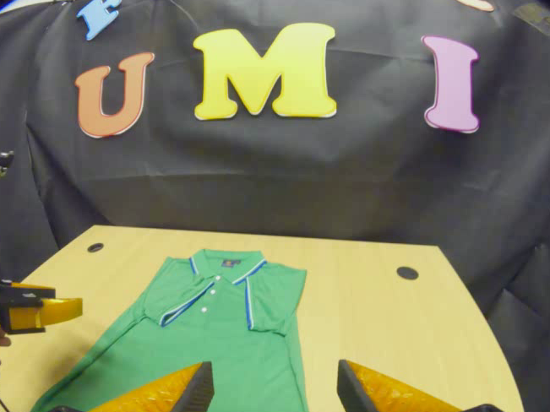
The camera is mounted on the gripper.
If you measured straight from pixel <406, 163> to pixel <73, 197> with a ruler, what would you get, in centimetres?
approx 105.6 cm

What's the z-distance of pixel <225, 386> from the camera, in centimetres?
Somewhere near 28.8 cm.

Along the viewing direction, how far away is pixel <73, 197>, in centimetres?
Approximately 78.3 cm.

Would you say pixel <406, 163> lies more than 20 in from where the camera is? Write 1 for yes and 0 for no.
1

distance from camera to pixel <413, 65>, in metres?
The camera is 0.521 m from pixel <413, 65>.

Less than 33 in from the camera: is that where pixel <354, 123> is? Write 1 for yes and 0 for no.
1

